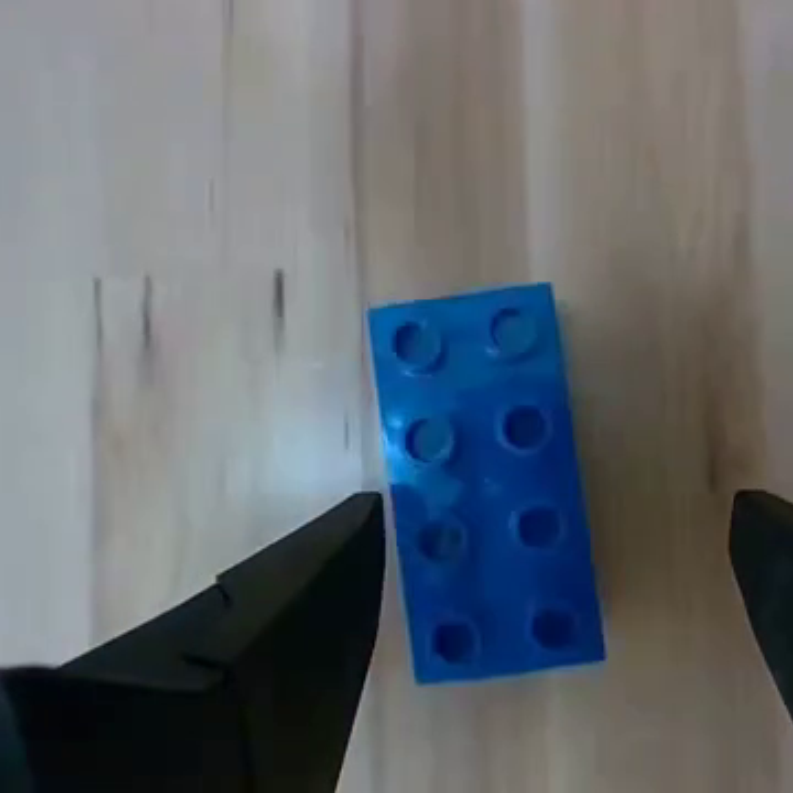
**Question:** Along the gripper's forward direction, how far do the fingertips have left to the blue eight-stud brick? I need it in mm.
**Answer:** It's 8mm.

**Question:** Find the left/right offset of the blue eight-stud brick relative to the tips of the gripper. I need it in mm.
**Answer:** Probably 11mm to the left.

